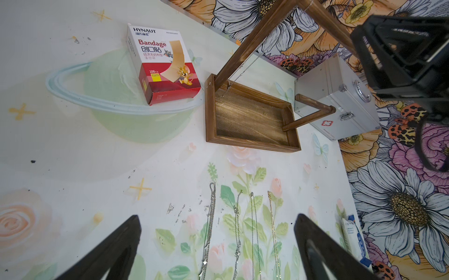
Give your best guess for how wide the bandage box is. (in meters)
0.109 m
Compare the bandage box with the jewelry display stand: which one is closer to the camera?
The bandage box
Distance from the jewelry display stand at column 248, row 118 to the bandage box at column 165, row 65 (meters)?
0.245 m
